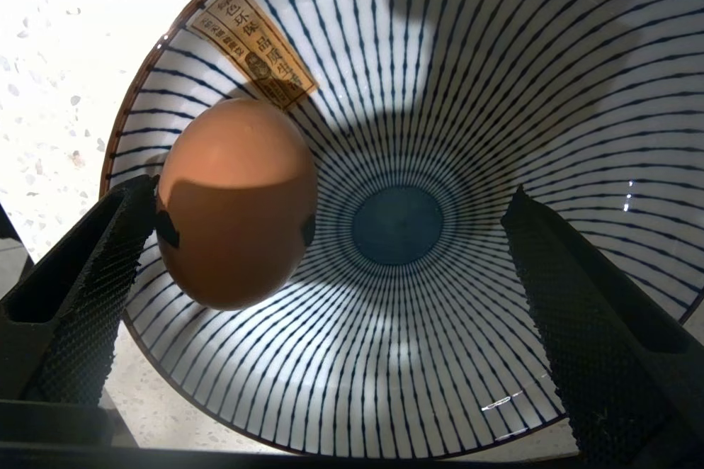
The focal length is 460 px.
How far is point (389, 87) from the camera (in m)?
0.133
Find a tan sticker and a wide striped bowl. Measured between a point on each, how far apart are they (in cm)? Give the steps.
Tan sticker: pixel (234, 23), depth ≈ 12.0 cm
Wide striped bowl: pixel (539, 78), depth ≈ 13.0 cm
Difference across the image ≈ 8.7 cm
Depth difference = 13.0 − 12.0 = 1.0 cm
Total distance = √(difference across the image² + depth difference²) = √(8.7² + 1.0²) = 8.8 cm
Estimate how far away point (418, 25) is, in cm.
12.4
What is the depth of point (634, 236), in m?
0.144
